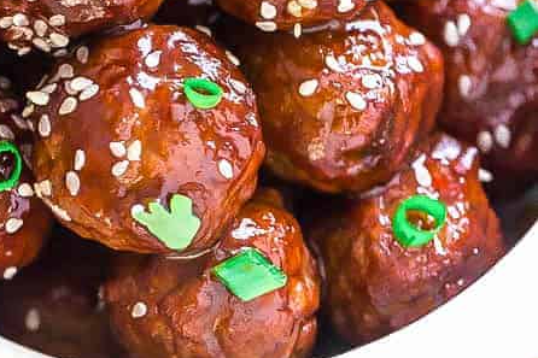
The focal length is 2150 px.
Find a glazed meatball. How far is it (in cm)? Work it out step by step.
Position in the image: (147, 140)
Edge pixels: (24, 111), (263, 154)
Apparent size = √((263 − 24)² + (154 − 111)²) = 243 px
Real size ≈ 3.4 cm
Distance from the camera = focal length × real size / apparent size = 2150 × 3.4 / 243 = 30.1 cm
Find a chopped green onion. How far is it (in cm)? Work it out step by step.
Position in the image: (250, 275)
Edge pixels: (211, 270), (286, 279)
Apparent size = √((286 − 211)² + (279 − 270)²) = 76 px
Real size ≈ 1.1 cm
Distance from the camera = focal length × real size / apparent size = 2150 × 1.1 / 76 = 31.1 cm
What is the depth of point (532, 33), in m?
0.34
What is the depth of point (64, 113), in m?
0.30
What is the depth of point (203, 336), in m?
0.31
